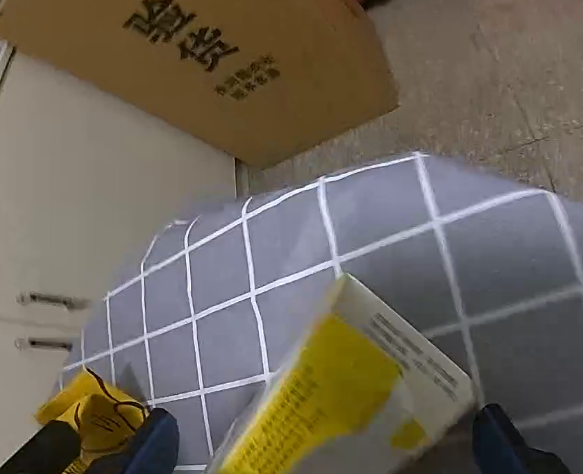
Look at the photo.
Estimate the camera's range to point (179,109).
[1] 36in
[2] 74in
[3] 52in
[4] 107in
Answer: [1] 36in
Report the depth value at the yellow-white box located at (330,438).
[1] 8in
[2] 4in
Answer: [2] 4in
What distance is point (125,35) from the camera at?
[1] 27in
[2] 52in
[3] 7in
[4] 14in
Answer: [1] 27in
